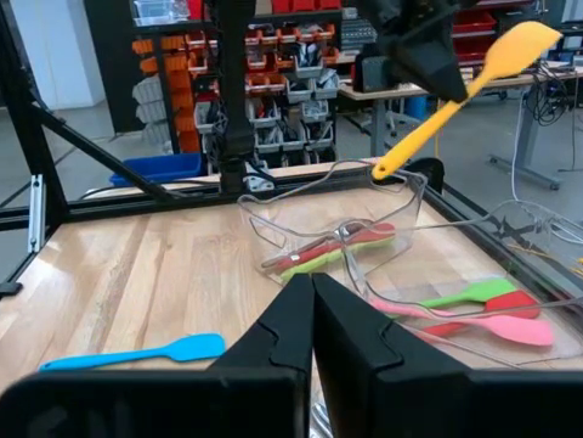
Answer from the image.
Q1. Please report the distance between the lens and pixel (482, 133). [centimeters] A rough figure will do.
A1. About 436 cm.

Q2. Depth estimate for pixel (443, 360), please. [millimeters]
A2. Roughly 62 mm from the viewpoint.

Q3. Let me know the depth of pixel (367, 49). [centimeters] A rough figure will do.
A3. Pixel (367, 49) sits about 240 cm away.

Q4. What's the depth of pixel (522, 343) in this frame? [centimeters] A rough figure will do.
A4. The depth is 43 cm.

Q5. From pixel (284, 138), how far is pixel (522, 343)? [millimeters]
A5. It's about 2236 mm.

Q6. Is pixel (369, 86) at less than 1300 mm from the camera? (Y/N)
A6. N

